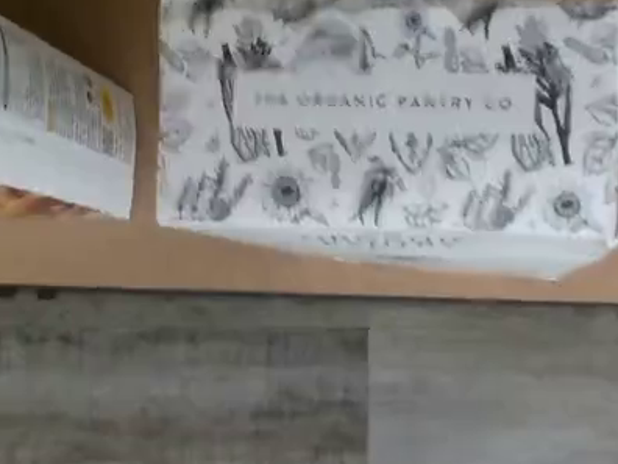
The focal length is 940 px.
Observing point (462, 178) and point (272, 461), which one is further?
point (272, 461)

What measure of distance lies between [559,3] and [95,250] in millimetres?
280

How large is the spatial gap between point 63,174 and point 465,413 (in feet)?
0.77

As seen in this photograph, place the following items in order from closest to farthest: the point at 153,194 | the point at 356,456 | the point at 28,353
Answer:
1. the point at 153,194
2. the point at 356,456
3. the point at 28,353

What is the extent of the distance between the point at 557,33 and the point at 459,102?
2.8 cm

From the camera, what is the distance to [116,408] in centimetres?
51.6

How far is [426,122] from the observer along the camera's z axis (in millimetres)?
231

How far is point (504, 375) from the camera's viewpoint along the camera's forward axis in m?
0.48

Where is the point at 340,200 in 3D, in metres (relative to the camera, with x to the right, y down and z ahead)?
(0.008, -0.008, 0.239)

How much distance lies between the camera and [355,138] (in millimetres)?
236

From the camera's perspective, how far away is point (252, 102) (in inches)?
9.58

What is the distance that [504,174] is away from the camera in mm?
228

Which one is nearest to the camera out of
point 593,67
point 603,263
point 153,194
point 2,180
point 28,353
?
point 593,67

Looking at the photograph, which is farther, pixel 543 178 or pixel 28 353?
pixel 28 353

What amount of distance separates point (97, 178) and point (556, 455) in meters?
0.26

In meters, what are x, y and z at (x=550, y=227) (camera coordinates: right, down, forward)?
(0.060, -0.001, 0.230)

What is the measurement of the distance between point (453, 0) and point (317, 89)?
0.131 ft

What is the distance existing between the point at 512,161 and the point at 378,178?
0.03 metres

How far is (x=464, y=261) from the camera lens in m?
0.32

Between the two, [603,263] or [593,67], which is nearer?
[593,67]

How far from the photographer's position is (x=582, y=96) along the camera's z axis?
222 millimetres

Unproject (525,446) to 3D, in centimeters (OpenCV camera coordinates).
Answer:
(11.0, 10.9, 47.1)

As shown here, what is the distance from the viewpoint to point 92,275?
44.7 centimetres
